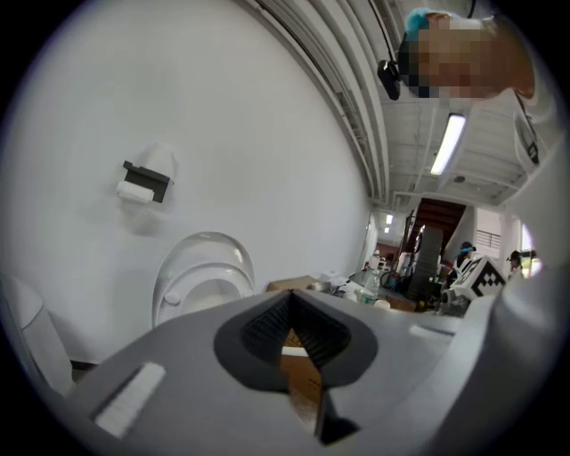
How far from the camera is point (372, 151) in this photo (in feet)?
5.216

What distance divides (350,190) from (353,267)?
2.116 m

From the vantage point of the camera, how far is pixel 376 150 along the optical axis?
1535mm

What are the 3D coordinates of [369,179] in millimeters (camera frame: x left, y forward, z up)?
(-1645, 2350, 952)

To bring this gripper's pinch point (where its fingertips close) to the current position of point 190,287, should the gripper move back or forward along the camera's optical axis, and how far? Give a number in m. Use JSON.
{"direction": "forward", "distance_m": 0.191}

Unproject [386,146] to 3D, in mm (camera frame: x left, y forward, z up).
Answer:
(-1355, 1401, 1091)

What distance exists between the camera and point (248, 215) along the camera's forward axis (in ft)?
2.327

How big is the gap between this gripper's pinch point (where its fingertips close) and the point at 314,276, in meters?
1.513

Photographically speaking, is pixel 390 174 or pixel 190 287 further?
pixel 390 174

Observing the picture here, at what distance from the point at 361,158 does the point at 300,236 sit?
195.8 cm

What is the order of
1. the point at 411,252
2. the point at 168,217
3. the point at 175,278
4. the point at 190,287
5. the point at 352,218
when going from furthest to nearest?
the point at 411,252, the point at 352,218, the point at 168,217, the point at 190,287, the point at 175,278

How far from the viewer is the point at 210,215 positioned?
557 millimetres

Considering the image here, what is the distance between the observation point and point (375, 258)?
5.019m

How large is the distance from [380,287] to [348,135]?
3.587m

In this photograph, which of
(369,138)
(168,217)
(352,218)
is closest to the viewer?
(168,217)

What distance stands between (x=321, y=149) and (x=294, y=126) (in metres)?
0.414

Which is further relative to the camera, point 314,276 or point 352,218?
point 352,218

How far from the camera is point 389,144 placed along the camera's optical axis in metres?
1.678

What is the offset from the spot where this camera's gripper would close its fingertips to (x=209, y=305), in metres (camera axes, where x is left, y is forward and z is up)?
(0.279, 0.287, -0.225)

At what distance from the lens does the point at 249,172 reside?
2.161 ft

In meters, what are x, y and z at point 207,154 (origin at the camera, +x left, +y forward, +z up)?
(0.339, 0.484, 0.311)

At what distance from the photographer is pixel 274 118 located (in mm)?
690

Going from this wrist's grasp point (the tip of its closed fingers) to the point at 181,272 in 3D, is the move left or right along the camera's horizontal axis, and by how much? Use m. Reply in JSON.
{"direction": "left", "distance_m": 0.278}

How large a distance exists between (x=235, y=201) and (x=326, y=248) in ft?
4.067

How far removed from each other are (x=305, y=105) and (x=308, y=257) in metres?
1.355

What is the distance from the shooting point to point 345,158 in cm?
157.5
